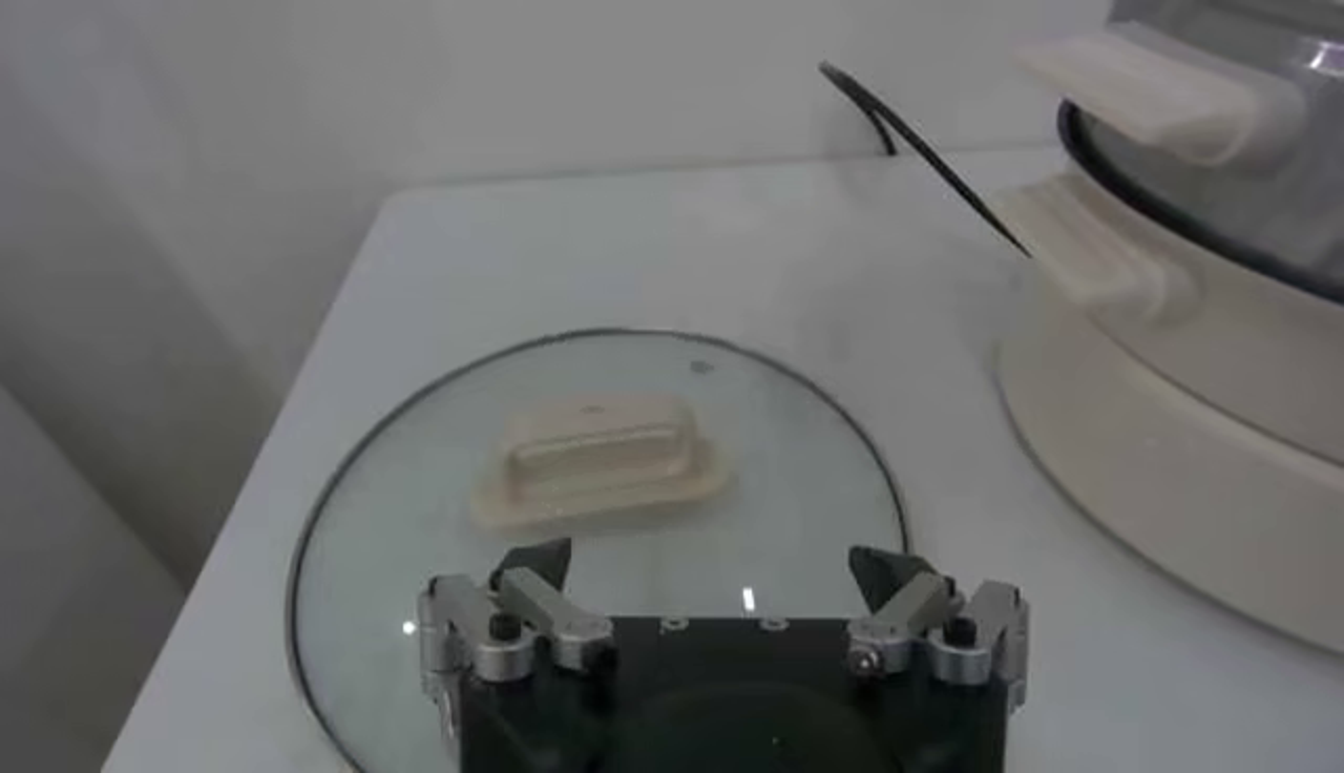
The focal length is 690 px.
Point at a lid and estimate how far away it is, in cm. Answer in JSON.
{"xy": [736, 551], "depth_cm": 31.1}
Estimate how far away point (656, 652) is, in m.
0.154
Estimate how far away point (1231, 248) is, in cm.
22.4
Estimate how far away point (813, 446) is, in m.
0.354
